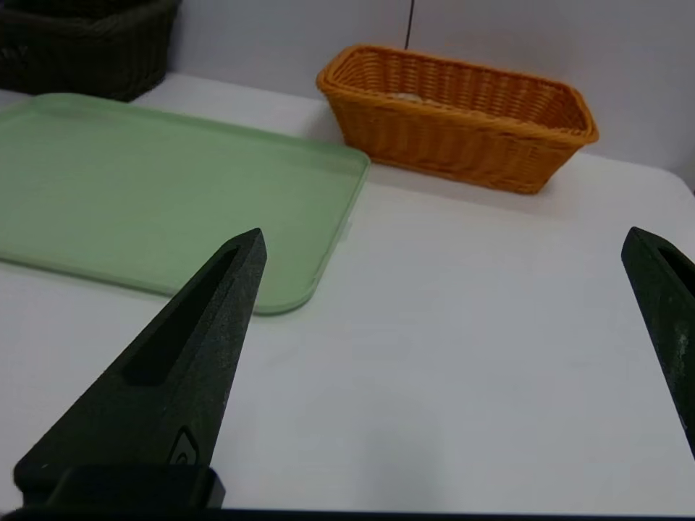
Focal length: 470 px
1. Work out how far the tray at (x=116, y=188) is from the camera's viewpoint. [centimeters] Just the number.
41.8
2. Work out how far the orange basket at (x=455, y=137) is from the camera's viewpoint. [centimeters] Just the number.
47.7
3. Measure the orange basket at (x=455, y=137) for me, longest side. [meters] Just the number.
0.268
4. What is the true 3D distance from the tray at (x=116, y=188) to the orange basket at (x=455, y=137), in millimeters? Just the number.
322
